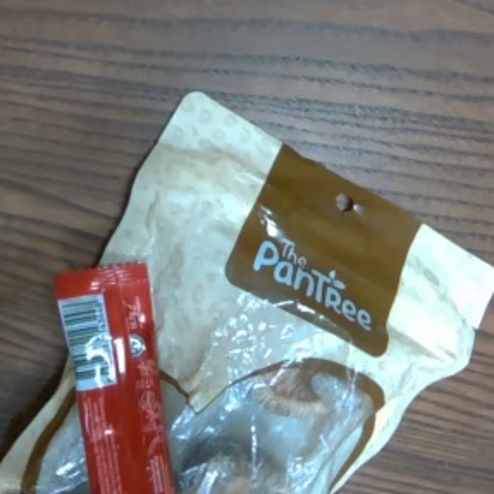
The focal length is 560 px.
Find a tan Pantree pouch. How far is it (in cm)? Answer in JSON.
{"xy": [322, 298], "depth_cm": 20.7}
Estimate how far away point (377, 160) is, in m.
0.23
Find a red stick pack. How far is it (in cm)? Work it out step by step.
Position in the image: (104, 295)
Opposite edges: (80, 411), (161, 401)
Apparent size = sqrt((161 - 80)^2 + (411 - 401)^2) = 82 px
Actual size ≈ 2.8 cm
Distance = focal length * actual size / apparent size = 560 * 2.8 / 82 = 19.1 cm
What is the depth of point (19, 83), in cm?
21.4
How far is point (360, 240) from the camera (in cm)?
22.5
